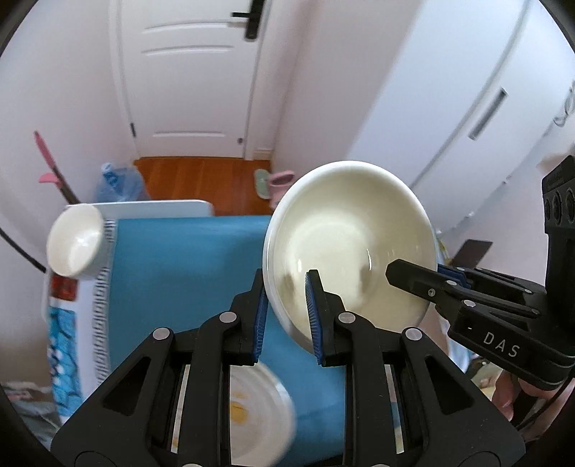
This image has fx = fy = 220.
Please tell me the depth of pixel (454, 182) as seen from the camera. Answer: about 0.522 m
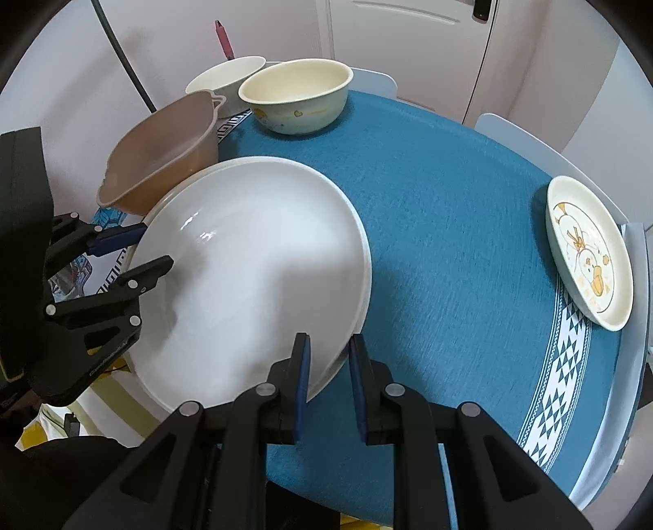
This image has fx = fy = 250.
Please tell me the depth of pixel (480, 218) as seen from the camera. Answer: about 0.165 m
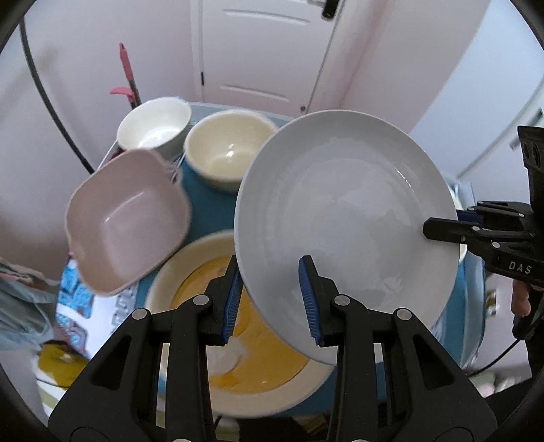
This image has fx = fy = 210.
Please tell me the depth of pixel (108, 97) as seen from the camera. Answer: about 0.482 m
